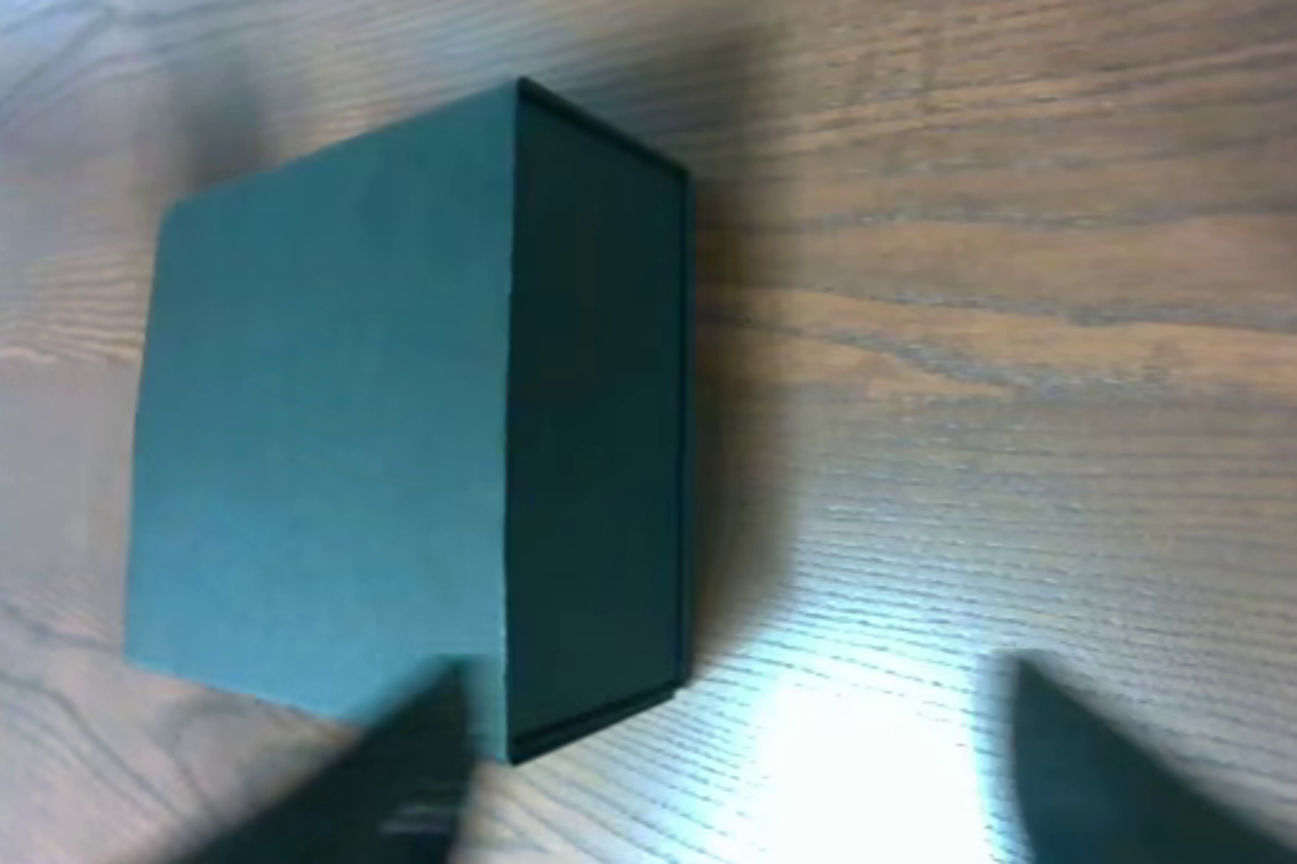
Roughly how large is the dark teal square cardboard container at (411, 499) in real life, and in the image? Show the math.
Actual size ≈ 16.1 cm
Opposite edges: (406, 678), (415, 119)
Size in pixels = √((415 - 406)² + (678 - 119)²) = 559 px
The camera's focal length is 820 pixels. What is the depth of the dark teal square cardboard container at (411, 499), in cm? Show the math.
Depth = focal length · actual size / size in pixels = 820 · 16.1 / 559 = 23.6 cm
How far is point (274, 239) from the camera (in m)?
0.273
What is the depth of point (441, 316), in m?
0.225
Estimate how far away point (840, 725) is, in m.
0.247
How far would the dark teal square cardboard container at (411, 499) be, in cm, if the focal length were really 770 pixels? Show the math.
Depth = focal length · actual size / size in pixels = 770 · 16.1 / 559 = 22.2 cm
